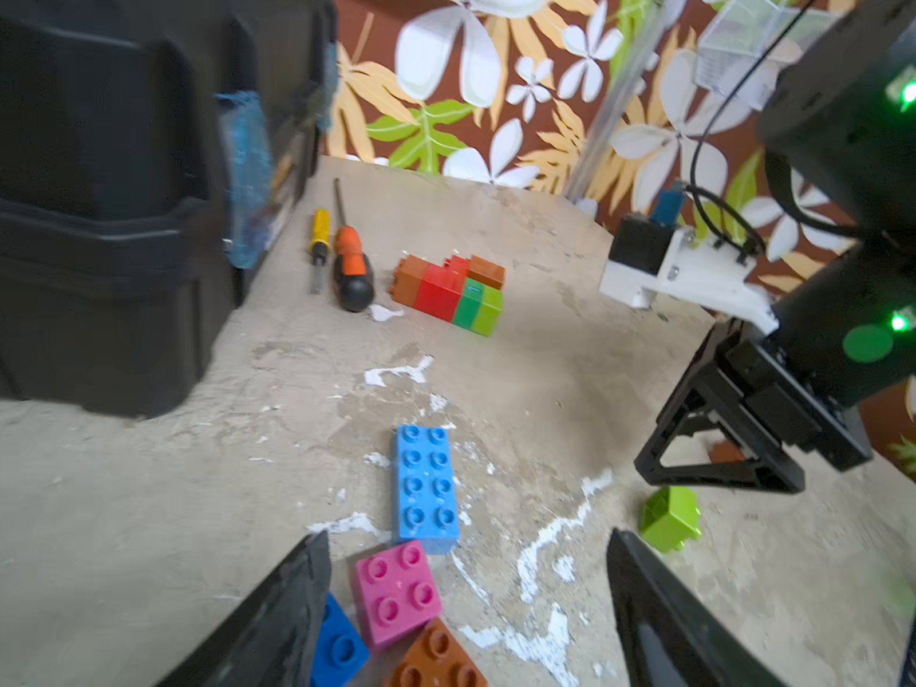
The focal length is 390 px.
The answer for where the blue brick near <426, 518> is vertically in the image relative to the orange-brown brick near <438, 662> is up.
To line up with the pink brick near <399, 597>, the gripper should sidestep left.
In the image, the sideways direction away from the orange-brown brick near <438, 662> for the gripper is right.
